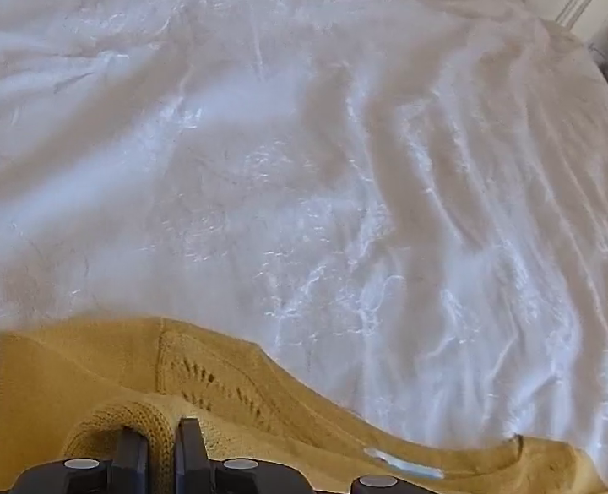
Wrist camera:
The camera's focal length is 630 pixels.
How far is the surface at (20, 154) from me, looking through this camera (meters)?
0.301 m.
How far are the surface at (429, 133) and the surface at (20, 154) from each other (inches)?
16.7 in.
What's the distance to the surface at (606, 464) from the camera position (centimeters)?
43.0 cm.
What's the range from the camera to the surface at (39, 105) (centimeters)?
33.2 cm.
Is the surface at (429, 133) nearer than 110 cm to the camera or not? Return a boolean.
True
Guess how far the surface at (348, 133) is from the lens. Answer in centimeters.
52.1 cm.
